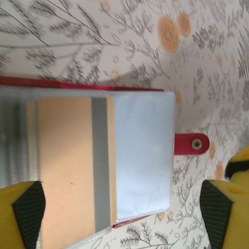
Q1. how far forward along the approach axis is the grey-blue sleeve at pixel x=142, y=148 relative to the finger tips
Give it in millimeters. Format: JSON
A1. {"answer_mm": 70}

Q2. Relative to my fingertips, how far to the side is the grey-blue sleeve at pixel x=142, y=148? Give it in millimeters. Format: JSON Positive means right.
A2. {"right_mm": 16}

